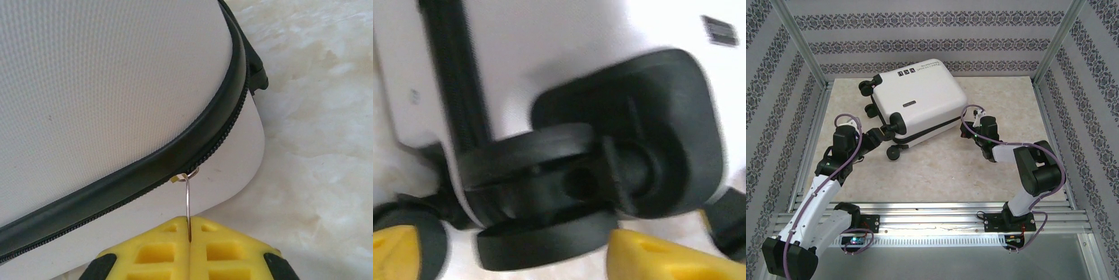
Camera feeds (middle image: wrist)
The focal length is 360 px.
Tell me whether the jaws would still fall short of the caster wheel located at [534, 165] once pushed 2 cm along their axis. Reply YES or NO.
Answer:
YES
